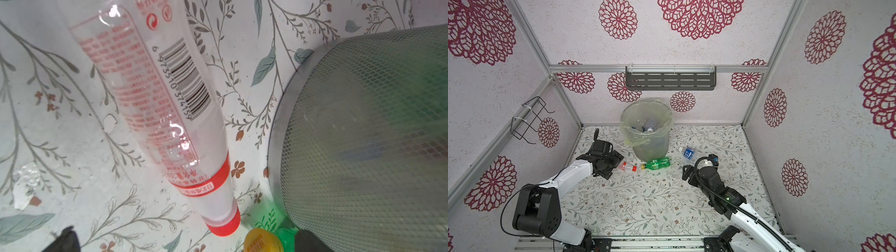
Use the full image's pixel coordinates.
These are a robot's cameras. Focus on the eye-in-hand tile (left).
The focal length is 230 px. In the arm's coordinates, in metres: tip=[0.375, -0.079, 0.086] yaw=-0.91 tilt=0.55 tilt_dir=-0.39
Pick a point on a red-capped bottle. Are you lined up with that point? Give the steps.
Red-capped bottle: pixel (157, 81)
Where the gripper would land: (141, 166)
Offset right in the image ~ -0.006 m (measured parallel to the ground, though from here the point appears right of the landing spot)
Offset up in the image ~ 0.062 m
Image right, in the arm's axes = (cos(yaw), sin(yaw)) = (cos(-0.91), sin(-0.91)) = (0.614, -0.790)
Image up, in the arm's axes = (-sin(yaw), cos(yaw)) = (0.790, 0.614)
Move = offset right * image right + offset up * image up = -0.006 * (0.614, -0.790) + 0.062 * (0.790, 0.614) = (0.045, 0.043) m
New position = tip + move = (0.375, -0.079) + (0.045, 0.043) = (0.420, -0.036) m
Length of the move = sqrt(0.045**2 + 0.043**2) = 0.062 m
Lined up (within 0.02 m)? 0.062 >= 0.02, so no
